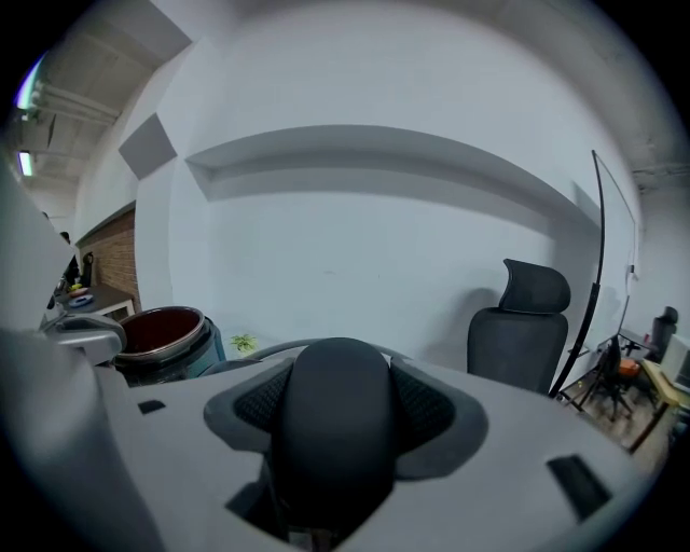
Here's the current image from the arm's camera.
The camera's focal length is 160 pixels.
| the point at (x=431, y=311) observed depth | 57.4 centimeters |
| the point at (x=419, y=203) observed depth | 50.3 centimeters |
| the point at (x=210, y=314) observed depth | 64.5 centimeters |
